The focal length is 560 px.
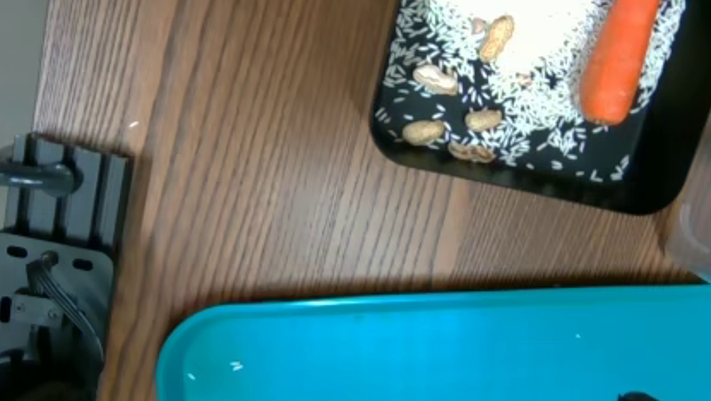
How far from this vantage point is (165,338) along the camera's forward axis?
346mm

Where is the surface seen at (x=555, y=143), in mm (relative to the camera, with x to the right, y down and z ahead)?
(124, -35, 347)

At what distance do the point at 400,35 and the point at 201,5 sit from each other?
0.371 ft

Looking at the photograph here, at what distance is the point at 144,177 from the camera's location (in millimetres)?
326

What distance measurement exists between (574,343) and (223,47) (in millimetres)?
297

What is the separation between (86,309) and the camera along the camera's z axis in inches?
12.29

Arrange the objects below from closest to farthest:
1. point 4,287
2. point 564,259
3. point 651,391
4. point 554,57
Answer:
point 4,287
point 554,57
point 564,259
point 651,391

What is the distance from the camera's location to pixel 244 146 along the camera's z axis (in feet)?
1.079

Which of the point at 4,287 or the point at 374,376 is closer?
the point at 4,287

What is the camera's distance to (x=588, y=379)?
385mm

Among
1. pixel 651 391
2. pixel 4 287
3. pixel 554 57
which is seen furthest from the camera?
pixel 651 391

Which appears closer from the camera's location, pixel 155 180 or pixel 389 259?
pixel 155 180

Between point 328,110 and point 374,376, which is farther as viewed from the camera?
point 374,376

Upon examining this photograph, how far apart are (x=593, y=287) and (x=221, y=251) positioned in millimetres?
245

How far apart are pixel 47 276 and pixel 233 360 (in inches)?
4.80

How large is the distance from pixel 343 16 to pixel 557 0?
0.125 meters

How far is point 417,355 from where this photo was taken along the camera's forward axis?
367 millimetres

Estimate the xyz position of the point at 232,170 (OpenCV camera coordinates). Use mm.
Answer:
(-73, -18, 331)

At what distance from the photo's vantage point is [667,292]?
372mm

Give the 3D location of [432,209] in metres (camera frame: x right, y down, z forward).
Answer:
(0.048, 0.006, 0.349)

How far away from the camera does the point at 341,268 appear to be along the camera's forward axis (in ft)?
1.149

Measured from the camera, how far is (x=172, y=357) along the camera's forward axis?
343 mm

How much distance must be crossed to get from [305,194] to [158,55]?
115 mm
